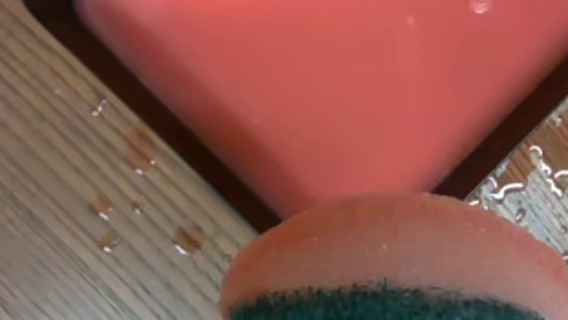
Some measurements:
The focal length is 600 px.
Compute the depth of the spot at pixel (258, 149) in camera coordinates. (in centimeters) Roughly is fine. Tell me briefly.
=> 27 cm from the camera.
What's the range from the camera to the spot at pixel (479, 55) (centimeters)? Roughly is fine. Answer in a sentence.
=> The camera is 26 cm from the spot at pixel (479, 55).
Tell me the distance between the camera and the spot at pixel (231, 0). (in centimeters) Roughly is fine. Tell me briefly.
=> 27 cm, roughly.
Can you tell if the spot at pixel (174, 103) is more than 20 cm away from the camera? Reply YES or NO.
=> YES
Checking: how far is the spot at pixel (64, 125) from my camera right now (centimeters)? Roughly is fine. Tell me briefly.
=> Roughly 28 cm from the viewpoint.
